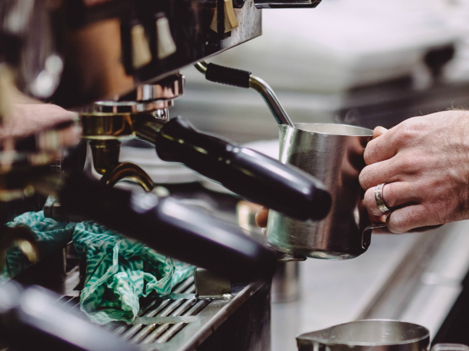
Q1. How far off is the portafilter at pixel (198, 155) from whoever took this picture in centimetres? Digits only.
A1. 73.9

Q2. Give me the range from the camera to the stainless steel milk frothing pitcher at pixel (339, 181). Answer in centimetres. Digits only.
A2. 88.5

Q3. For the spot at (366, 220) and the spot at (116, 56), which is farther from the camera?
A3. spot at (366, 220)

